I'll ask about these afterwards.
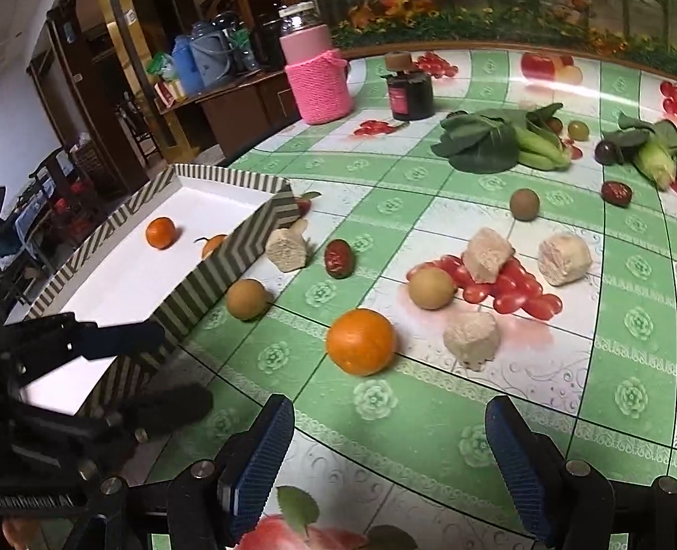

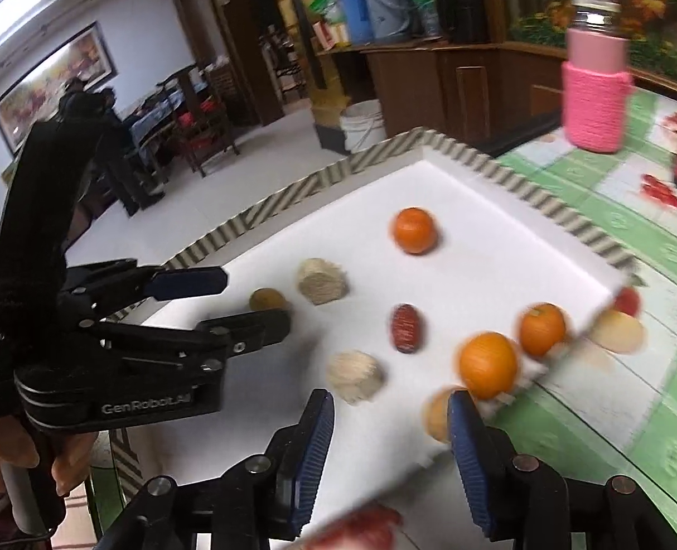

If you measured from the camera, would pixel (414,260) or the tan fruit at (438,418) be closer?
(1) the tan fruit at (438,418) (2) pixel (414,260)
(1)
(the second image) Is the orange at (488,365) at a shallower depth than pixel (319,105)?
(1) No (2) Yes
(2)
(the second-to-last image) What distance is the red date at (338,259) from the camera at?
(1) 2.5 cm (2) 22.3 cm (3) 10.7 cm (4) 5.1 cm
(2)
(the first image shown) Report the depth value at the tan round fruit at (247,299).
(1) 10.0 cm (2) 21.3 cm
(2)
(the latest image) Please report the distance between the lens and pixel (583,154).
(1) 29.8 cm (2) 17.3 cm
(1)
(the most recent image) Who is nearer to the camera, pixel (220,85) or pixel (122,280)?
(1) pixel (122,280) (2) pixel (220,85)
(1)
